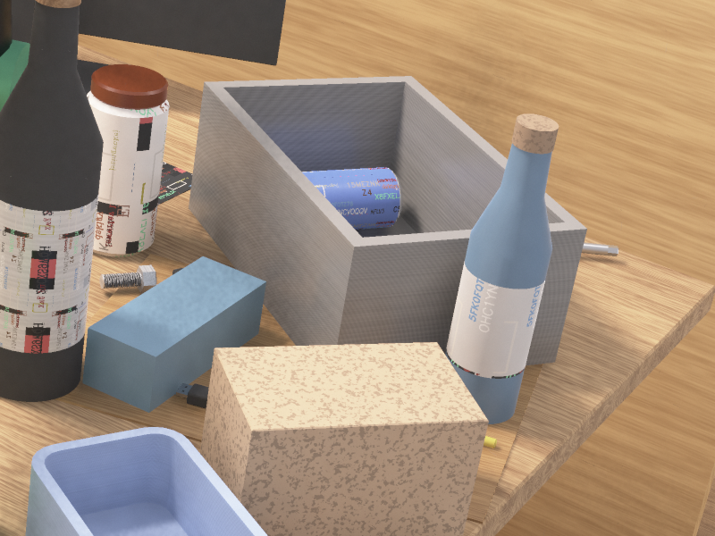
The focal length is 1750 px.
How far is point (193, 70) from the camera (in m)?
1.995
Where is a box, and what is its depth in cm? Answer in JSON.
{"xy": [345, 438], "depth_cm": 109.4}
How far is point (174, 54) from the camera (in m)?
2.001
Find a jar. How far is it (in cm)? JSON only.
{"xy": [129, 155], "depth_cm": 139.1}
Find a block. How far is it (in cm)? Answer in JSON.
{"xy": [172, 332], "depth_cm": 124.9}
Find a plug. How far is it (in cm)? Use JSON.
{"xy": [194, 394], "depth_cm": 125.0}
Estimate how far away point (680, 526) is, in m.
1.873
